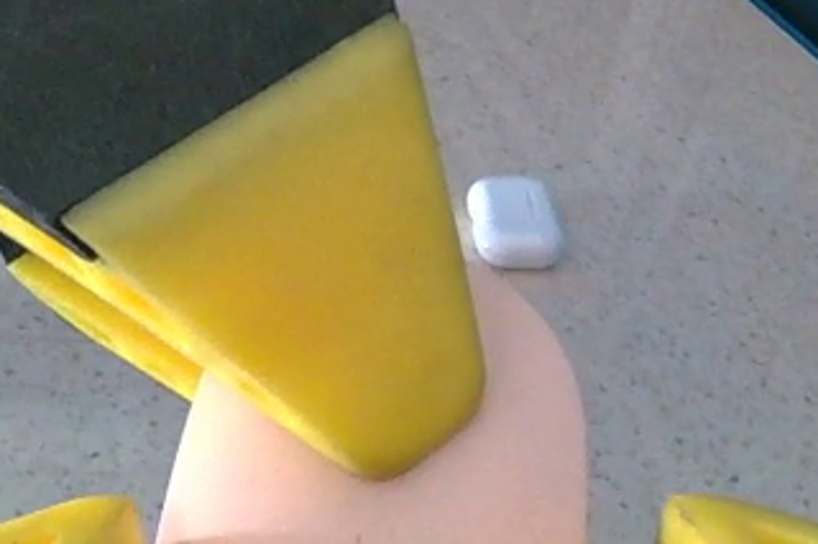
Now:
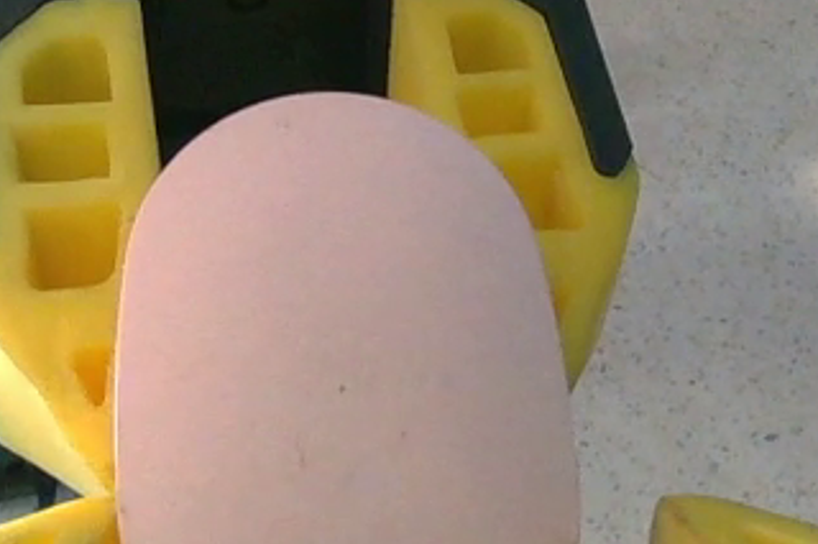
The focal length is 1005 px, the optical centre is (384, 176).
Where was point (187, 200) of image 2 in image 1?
moved
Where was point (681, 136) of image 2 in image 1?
hidden
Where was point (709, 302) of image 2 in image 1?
hidden
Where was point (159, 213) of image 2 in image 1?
moved
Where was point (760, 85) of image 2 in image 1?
hidden
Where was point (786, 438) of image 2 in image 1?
hidden
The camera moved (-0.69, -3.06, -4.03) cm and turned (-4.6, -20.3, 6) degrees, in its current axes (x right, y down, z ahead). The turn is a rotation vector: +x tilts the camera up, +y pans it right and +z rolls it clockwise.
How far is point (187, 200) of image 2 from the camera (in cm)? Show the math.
In image 1: it moved, so can't triangulate
Estimated depth ≈ 9.2 cm
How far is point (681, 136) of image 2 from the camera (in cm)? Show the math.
In image 1: hidden, so can't triangulate
Estimated depth ≈ 56.5 cm
